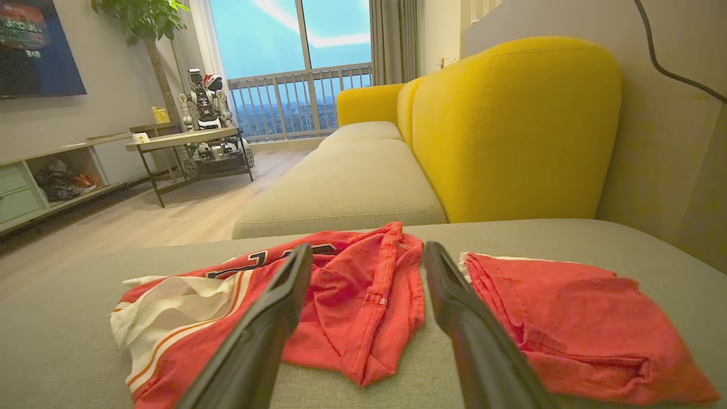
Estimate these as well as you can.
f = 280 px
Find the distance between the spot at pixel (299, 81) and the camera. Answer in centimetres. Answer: The depth is 372.5 centimetres.
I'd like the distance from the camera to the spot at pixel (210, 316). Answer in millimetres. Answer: Its depth is about 274 millimetres.
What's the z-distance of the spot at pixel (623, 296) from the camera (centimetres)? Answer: The depth is 23.8 centimetres.
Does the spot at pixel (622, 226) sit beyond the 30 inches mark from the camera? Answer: No.
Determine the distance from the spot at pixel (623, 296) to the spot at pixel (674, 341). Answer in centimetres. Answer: Somewhere around 4.9 centimetres.
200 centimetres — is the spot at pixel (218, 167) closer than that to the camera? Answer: No.
